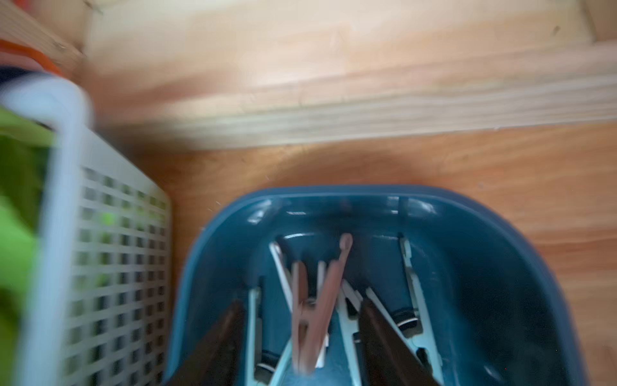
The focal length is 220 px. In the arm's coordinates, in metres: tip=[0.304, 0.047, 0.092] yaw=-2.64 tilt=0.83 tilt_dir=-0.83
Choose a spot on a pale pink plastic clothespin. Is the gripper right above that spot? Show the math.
Pale pink plastic clothespin: at (309, 318)
Going straight down, the gripper lands at: (320, 299)
Error right in the picture ≈ -0.007 m
Error up in the picture ≈ -0.010 m
Picture right, in the arm's axes = (cos(yaw), sin(yaw)) = (cos(-2.64), sin(-2.64)) = (-0.877, -0.481)
Picture up, in the arm's axes = (-sin(yaw), cos(yaw)) = (0.481, -0.877)
Move = error right * picture right + error up * picture up = -0.007 * (-0.877, -0.481) + (-0.010) * (0.481, -0.877) = (0.001, 0.012) m
New position = tip + move = (0.304, 0.047) + (0.001, 0.012) = (0.305, 0.059) m
Distance to move = sqrt(0.001^2 + 0.012^2) = 0.012 m
Lined up (within 0.02 m)? 0.012 < 0.02, so yes
